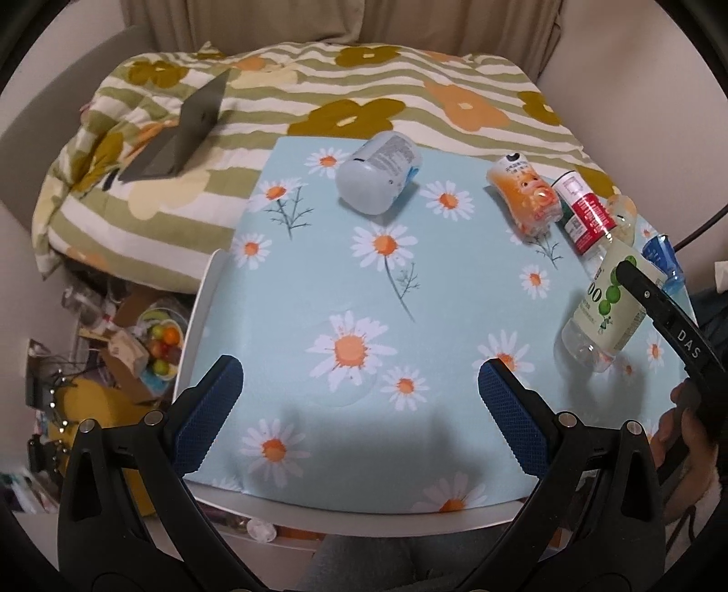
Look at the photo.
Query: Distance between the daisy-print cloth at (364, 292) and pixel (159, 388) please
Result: Roughly 82.4 centimeters.
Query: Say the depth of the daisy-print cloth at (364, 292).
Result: Roughly 24.0 centimeters.
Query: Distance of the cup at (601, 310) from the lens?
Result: Roughly 16.8 centimeters.
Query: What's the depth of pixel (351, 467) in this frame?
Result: Roughly 17.4 centimeters.
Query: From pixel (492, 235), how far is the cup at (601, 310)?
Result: Roughly 14.3 centimeters.
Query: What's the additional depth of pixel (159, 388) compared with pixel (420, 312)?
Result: Roughly 41.8 centimeters.
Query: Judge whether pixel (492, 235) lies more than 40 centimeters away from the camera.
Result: No.
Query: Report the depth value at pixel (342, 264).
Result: Roughly 25.1 centimeters.
